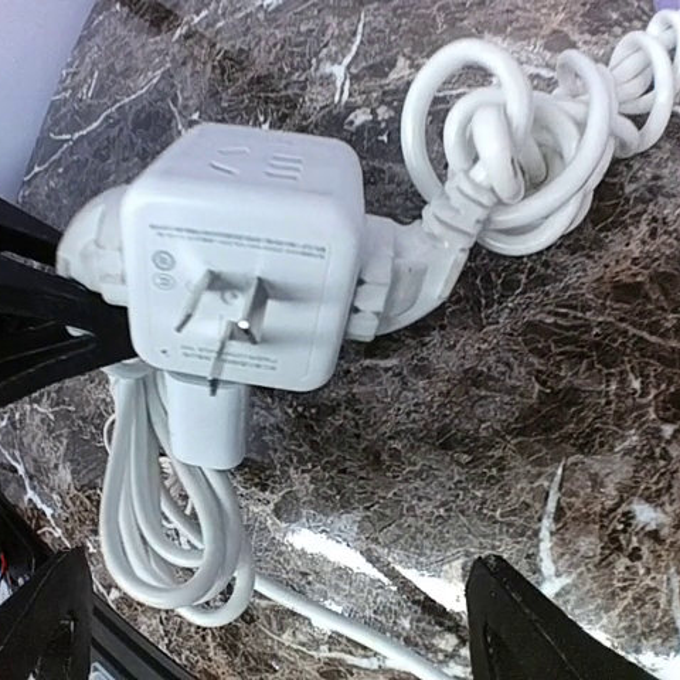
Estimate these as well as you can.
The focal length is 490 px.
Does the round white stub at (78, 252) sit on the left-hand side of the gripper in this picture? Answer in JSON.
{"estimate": true}
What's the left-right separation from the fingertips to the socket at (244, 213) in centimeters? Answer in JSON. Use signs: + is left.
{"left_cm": 1.1}
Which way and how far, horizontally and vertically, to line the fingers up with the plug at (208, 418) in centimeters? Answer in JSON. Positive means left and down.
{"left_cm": 2.6, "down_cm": -0.5}
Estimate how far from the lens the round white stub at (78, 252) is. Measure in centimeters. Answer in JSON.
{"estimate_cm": 12.3}
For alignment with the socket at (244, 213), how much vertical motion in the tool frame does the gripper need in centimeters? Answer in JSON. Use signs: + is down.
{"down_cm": -6.8}
